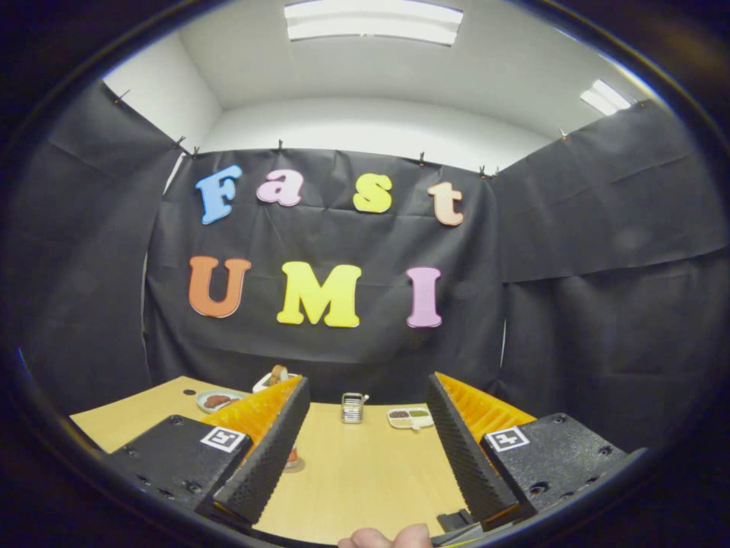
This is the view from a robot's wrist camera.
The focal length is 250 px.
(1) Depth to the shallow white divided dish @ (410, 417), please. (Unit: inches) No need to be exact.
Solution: About 27 inches.
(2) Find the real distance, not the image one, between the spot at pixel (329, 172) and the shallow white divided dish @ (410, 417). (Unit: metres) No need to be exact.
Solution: That's roughly 1.35 metres.
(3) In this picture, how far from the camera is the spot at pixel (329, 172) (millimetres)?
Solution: It's 1255 millimetres away.
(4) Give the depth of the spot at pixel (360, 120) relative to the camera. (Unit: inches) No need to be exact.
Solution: The camera is 58 inches from the spot at pixel (360, 120).
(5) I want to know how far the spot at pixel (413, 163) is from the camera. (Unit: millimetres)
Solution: I'd estimate 1309 millimetres.
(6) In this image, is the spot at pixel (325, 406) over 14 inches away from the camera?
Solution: Yep
